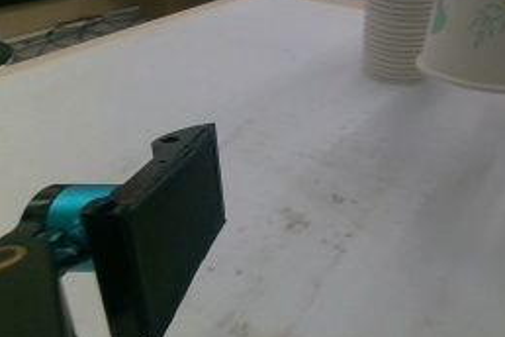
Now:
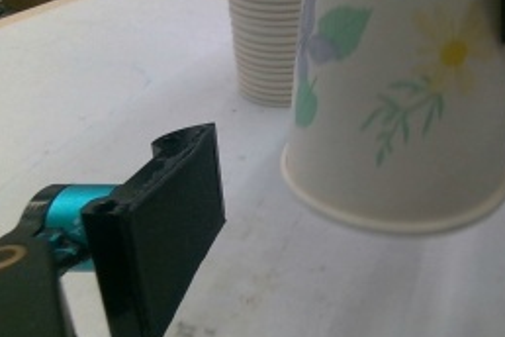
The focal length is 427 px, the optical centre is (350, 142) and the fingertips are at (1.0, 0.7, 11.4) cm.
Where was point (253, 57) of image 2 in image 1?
[382, 44]
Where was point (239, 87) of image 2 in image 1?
[364, 68]
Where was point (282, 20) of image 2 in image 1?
[411, 16]
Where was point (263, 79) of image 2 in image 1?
[387, 61]
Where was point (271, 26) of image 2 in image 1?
[401, 20]
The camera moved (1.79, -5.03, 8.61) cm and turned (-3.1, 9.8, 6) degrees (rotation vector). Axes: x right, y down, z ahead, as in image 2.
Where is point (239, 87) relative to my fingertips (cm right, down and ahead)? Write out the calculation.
Same point in image 1: (364, 68)
Lens distortion: small
Corrected for the turn = (364, 68) rotated by (3.1, -9.8, -6) degrees = (281, 46)
Parallax in x = 281 - 239 = 42 px
Pixels from centre = 281 - 350 = -69 px
Depth = (focal length × move right - pixels from centre × move ahead) / parallax = (427 × 1.79 - (-69) × 8.61) / 42 = (764.33 - (-594.09)) / 42 = 1358.42 / 42 = 32.3 cm
Right of the camera = (x - centre x) × depth / focal length = (239 - 350) × 32.3 / 427 = -8.4 cm
Down from the camera = (y - centre y) × depth / focal length = (87 - 142) × 32.3 / 427 = -4.2 cm
From the fingertips = (right, down, depth) - fingertips = (-8.4, -4.2, 32.3) - (1.0, 0.7, 11.4) = (-9.4, -4.9, 20.9) cm
Between the fingers? no
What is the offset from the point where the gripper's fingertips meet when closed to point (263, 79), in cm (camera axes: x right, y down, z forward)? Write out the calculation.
Same point in image 1: (387, 61)
Lens distortion: small
Corrected for the turn = (387, 61) rotated by (3.1, -9.8, -6) degrees = (304, 37)
Parallax in y = 37 - 79 = -42 px
Pixels from centre = 37 - 142 = -105 px
Depth = (focal length × move down - pixels from centre × move ahead) / parallax = (427 × (-5.03) - (-105) × 8.61) / (-42) = (-2147.81 - (-904.05)) / (-42) = -1243.76 / (-42) = 29.6 cm
Right of the camera = (x - centre x) × depth / focal length = (263 - 350) × 29.6 / 427 = -6.0 cm
Down from the camera = (y - centre y) × depth / focal length = (79 - 142) × 29.6 / 427 = -4.4 cm
From the fingertips = (right, down, depth) - fingertips = (-6.0, -4.4, 29.6) - (1.0, 0.7, 11.4) = (-7.0, -5.1, 18.2) cm
Between the fingers? no
